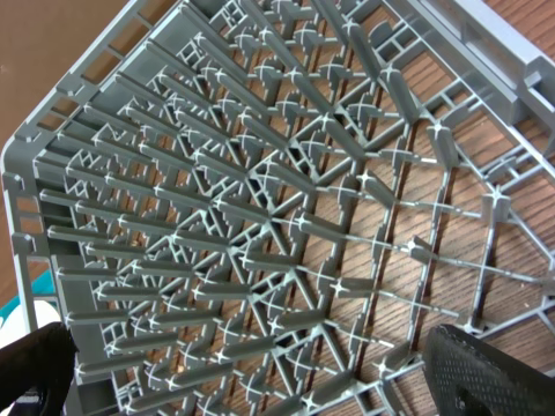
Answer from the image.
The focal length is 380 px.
tcp to the grey rack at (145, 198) along the approach axis, how far
In centimeters, please. -> about 34.9cm
How much left-right adjustment before the fingers are lined up with the grey rack (centimeters)? -> 12.9cm to the left
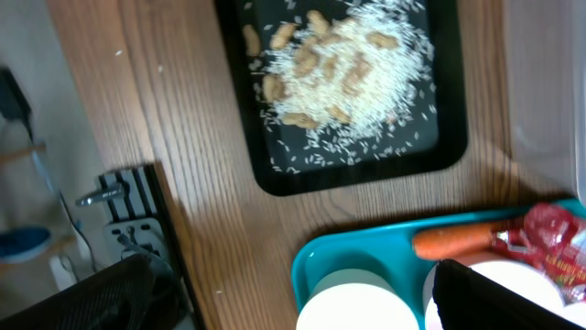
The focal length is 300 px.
tcp to the tray at (373, 250) along the approach axis, how far
In centimeters, please. -> about 17.6cm
How much left-right adjustment before the fingers are lined up with the tray at (373, 250) (centimeters)? -> 8.5cm to the right
